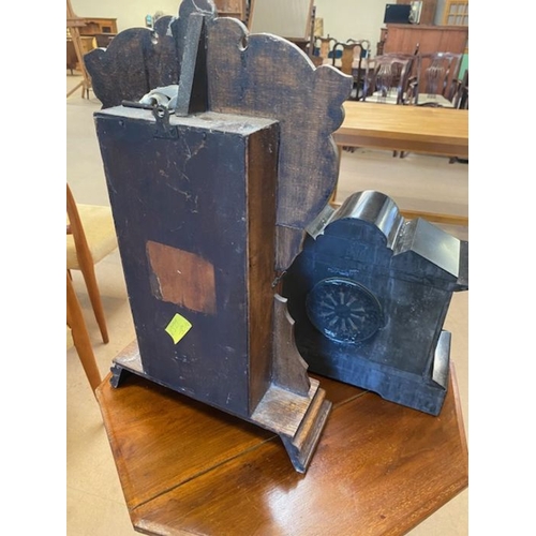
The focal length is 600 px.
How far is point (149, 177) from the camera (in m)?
0.711
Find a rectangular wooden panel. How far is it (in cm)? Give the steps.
Position in the image: (196, 246)
Endpoints: (177, 117), (226, 411)
Apparent span = sqrt((226 - 177)^2 + (411 - 117)^2) = 298 px
Real span ≈ 36.0 cm
Depth = focal length * real span / apparent span = 600 * 36.0 / 298 = 72.5 cm
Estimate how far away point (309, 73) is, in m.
0.648
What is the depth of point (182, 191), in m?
0.698
